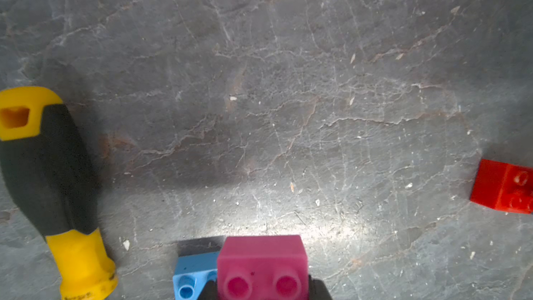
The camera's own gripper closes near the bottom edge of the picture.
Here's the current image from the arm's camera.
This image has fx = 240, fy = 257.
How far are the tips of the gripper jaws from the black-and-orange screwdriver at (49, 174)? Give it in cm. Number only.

10.7

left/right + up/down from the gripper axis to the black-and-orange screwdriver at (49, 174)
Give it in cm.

9.6 to the left and 3.4 up

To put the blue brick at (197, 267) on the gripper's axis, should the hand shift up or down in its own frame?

down

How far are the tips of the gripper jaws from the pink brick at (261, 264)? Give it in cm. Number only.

2.3

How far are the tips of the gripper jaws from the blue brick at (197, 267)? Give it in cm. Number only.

6.3

